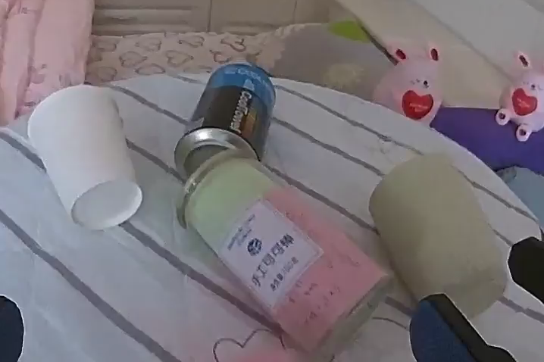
To sit in the horizontal centre of the image, should the white paper cup move right or left?

right

Is the white paper cup less broad than 30 mm?

no

